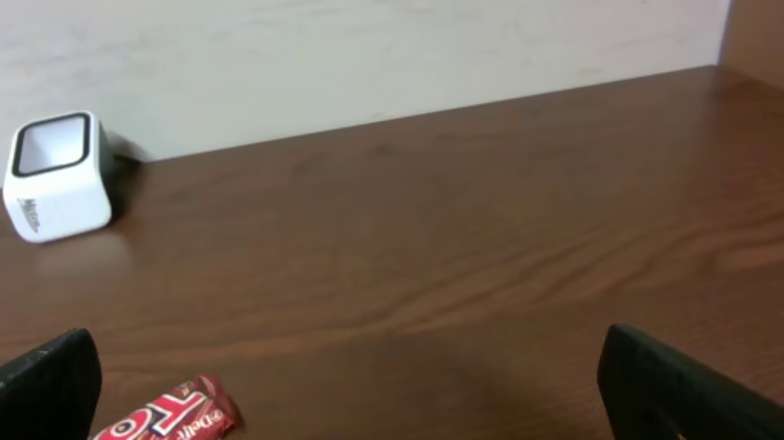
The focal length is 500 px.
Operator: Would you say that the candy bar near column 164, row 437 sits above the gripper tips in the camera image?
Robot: No.
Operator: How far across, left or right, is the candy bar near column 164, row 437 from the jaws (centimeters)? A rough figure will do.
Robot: Just about 9 centimeters to the left.
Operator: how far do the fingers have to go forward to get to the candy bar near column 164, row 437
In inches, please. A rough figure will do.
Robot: 4 inches more.
